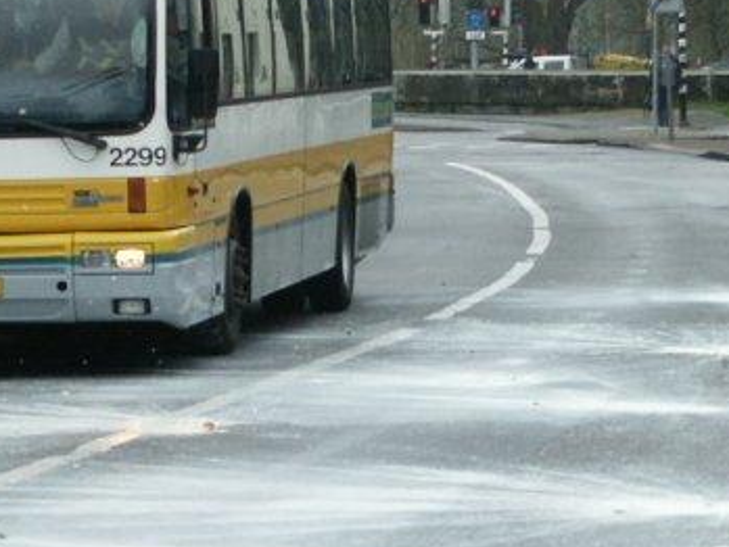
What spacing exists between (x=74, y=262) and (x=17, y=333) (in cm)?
404

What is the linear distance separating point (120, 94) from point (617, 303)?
591 cm

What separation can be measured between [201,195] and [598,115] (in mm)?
53502

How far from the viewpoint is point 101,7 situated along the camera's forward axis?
17313 mm

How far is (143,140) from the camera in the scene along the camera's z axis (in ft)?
56.3

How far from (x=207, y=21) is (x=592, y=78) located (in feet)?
181

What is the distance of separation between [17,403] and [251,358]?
273cm

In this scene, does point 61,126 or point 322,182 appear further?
point 322,182

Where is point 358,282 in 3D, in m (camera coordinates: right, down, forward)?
(-0.05, 0.07, 24.97)

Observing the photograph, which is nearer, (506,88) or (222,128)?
(222,128)

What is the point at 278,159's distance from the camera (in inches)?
787

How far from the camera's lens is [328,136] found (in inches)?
852

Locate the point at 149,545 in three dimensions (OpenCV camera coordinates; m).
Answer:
(-0.69, 0.87, 10.92)

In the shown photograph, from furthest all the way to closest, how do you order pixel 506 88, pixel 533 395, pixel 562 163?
pixel 506 88, pixel 562 163, pixel 533 395

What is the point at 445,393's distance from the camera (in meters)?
16.2

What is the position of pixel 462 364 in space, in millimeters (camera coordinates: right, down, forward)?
(510, 473, 17874)

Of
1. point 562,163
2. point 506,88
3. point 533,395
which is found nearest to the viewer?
point 533,395

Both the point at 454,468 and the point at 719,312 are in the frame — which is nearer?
the point at 454,468

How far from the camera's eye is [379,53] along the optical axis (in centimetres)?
2417

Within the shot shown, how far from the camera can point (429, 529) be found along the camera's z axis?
37.1 ft

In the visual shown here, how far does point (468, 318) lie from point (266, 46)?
2403 mm

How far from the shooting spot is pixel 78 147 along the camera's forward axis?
17146 millimetres

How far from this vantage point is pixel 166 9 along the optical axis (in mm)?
17354
